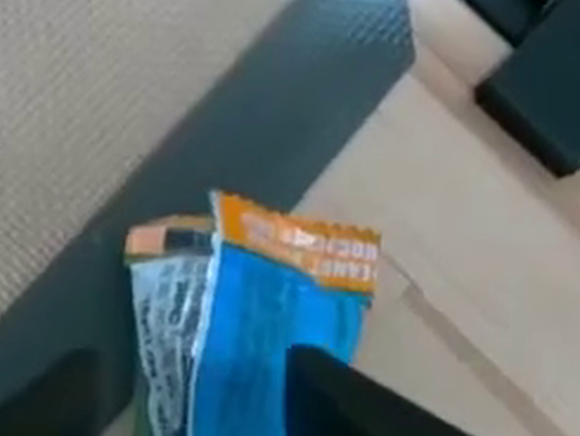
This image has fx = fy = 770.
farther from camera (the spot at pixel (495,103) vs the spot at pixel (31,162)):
spot at pixel (495,103)
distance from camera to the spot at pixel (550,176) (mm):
167
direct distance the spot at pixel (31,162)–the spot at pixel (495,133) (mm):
92
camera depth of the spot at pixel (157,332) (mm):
109
